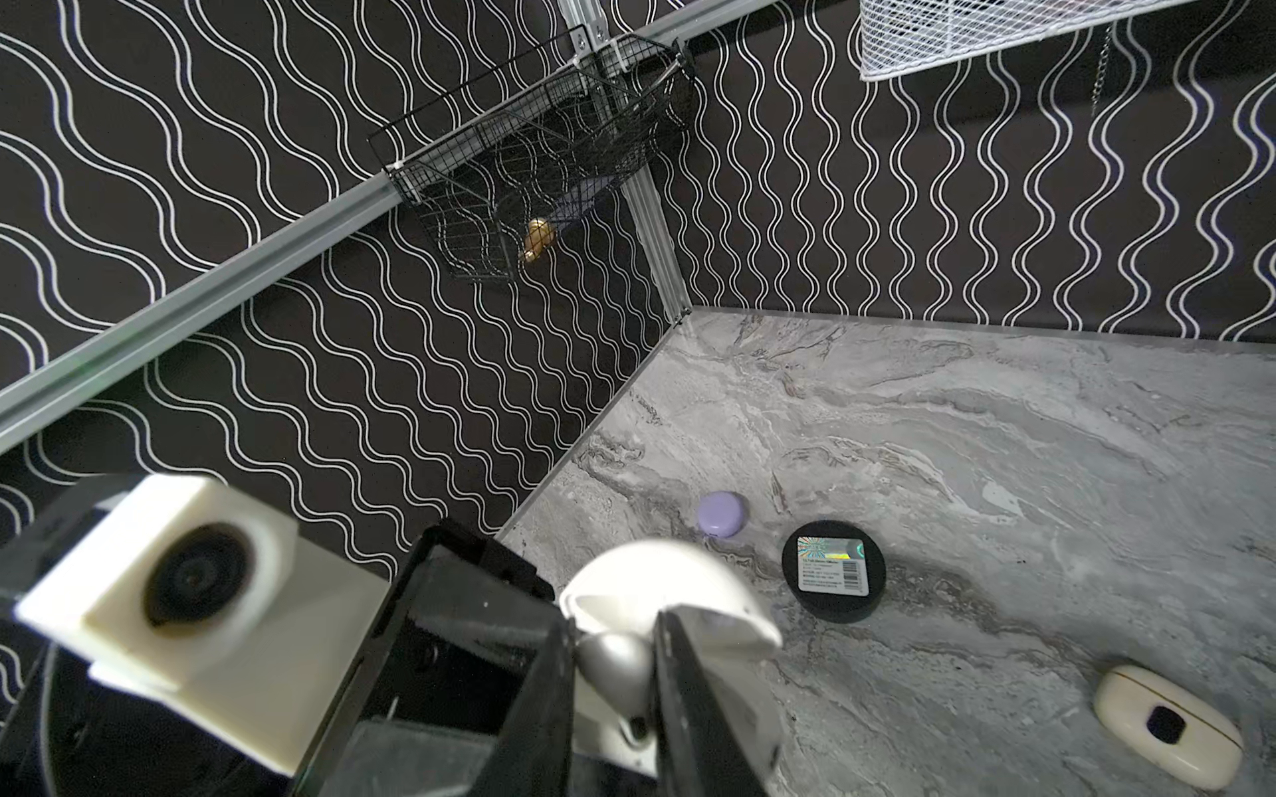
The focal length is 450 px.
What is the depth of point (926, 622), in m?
0.355
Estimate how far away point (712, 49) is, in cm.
57.4
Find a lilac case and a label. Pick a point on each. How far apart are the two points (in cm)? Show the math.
Lilac case: at (722, 514), depth ≈ 47.5 cm
Label: at (834, 580), depth ≈ 38.0 cm
Difference across the image ≈ 7.9 cm
Depth difference = 47.5 - 38.0 = 9.5 cm
Straight-line distance = √(difference across the image² + depth difference²) = √(7.9² + 9.5²) = 12.4 cm
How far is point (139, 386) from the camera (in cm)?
36.9
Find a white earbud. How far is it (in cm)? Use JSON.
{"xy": [614, 667], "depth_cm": 8.7}
